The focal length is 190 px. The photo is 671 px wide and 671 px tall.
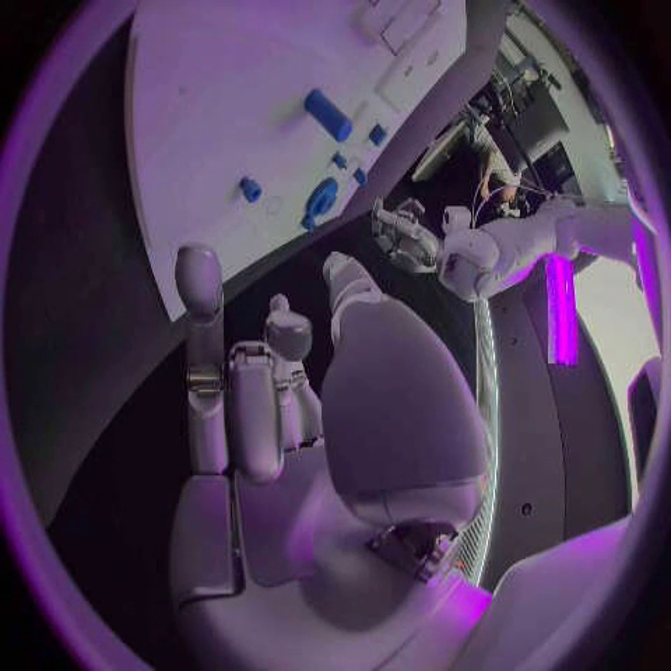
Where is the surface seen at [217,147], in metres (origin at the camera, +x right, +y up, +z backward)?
(-0.068, 0.091, -0.080)

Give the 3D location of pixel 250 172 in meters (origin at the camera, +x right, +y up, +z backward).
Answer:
(-0.063, 0.103, -0.120)

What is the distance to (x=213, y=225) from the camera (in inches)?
5.16

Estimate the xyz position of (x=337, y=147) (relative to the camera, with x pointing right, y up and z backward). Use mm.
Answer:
(9, 182, -186)

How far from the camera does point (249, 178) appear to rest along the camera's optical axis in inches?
4.86

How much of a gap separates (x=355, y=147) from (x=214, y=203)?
0.20m

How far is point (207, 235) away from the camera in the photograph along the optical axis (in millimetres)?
134

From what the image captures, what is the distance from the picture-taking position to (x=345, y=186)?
1.022 ft

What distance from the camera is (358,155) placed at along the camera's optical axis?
0.792 ft

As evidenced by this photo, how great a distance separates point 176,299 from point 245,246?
3.73 inches

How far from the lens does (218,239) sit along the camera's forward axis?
15.2cm

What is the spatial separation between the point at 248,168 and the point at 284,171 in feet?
0.16

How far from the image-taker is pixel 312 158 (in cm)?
17.0

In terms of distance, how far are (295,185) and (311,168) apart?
0.95 inches

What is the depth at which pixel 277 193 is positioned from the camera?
17.4 cm

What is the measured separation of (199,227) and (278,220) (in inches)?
4.93

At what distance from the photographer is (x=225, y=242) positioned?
16.6cm

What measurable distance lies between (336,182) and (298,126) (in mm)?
156
